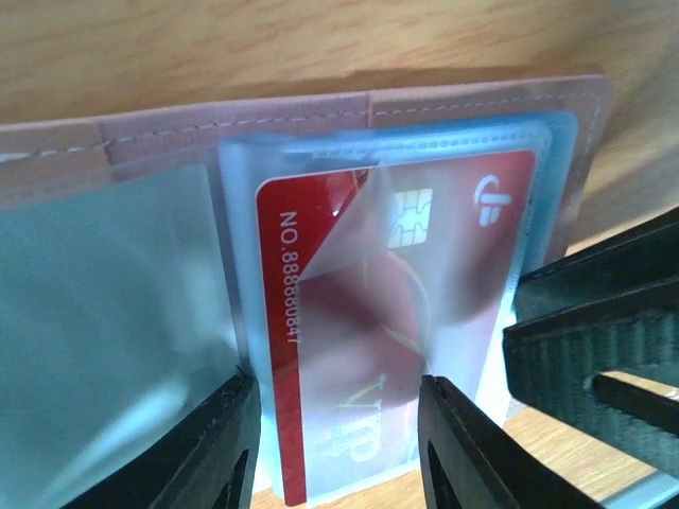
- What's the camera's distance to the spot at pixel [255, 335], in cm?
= 8.2
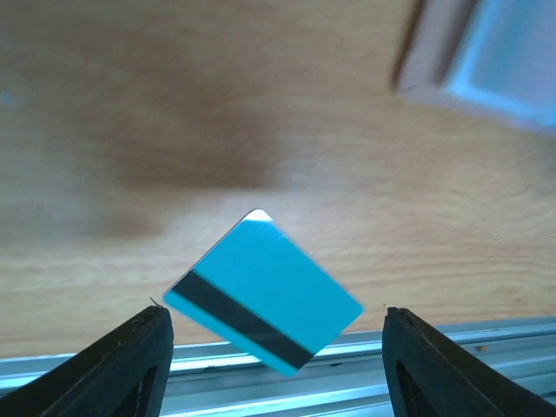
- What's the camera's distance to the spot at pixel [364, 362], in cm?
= 20.8
